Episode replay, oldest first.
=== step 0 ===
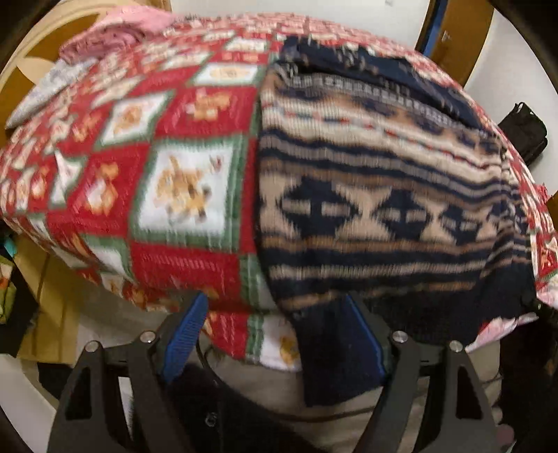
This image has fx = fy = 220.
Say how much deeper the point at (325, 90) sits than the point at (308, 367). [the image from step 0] Approx. 0.06 m
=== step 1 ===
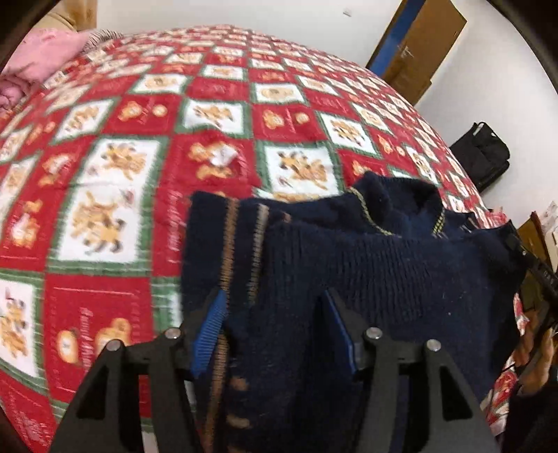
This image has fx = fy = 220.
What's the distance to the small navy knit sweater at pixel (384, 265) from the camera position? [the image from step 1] Approx. 0.13 m
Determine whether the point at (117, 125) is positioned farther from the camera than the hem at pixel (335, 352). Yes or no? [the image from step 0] Yes
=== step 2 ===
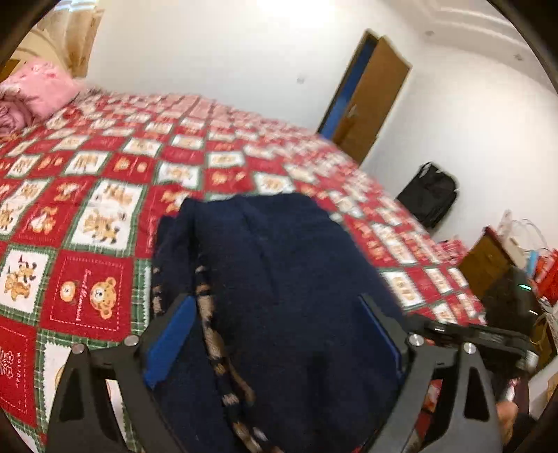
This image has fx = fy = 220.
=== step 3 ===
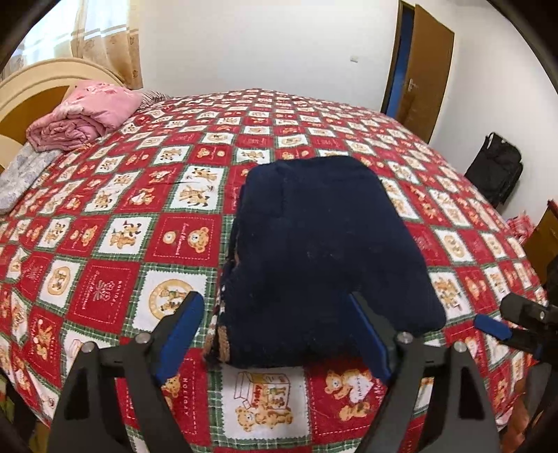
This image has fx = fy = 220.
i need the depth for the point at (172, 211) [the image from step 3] Approx. 0.30 m
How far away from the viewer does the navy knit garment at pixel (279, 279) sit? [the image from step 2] Approx. 0.16 m
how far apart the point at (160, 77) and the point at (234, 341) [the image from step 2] Approx. 2.05 m
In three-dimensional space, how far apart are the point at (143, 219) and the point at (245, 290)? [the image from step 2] Approx. 0.19 m
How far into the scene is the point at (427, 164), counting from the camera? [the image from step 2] Approx. 1.80 m
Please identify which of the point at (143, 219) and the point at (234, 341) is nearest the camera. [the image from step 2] The point at (234, 341)
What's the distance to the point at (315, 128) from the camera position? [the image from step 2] Approx. 2.24 m
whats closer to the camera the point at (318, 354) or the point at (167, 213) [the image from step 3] The point at (318, 354)
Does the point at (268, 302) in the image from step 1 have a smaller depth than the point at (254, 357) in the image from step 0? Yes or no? Yes
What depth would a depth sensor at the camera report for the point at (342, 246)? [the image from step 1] Approx. 0.13 m
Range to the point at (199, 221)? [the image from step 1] Approx. 0.12 m
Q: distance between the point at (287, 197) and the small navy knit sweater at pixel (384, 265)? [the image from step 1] Approx. 0.10 m
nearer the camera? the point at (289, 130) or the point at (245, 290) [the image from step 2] The point at (245, 290)
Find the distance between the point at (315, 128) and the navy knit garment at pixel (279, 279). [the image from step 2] Approx. 2.51 m
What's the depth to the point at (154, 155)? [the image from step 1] Approx. 0.17 m
